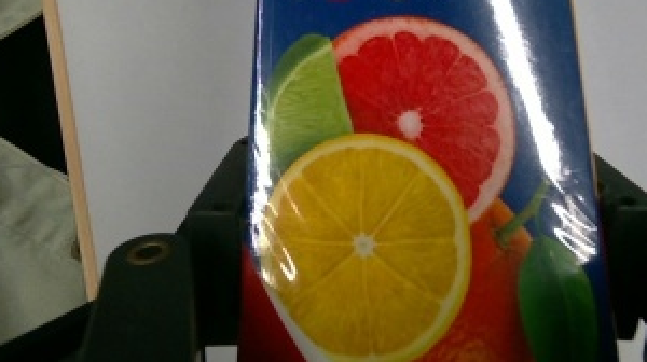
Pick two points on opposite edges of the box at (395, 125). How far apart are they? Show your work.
Physical span ≈ 5.3 cm
Opposite edges: (252, 125), (584, 127)
Apparent span = √((584 - 252)² + (127 - 125)²) = 332 px
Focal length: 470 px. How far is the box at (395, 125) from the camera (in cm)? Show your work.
Depth = focal length × physical span / apparent span = 470 × 5.3 / 332 = 7.5 cm
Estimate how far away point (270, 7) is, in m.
0.080
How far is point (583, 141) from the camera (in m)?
0.074
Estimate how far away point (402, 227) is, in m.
0.071
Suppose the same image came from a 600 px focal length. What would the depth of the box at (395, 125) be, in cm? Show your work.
Depth = focal length × physical span / apparent span = 600 × 5.3 / 332 = 9.6 cm
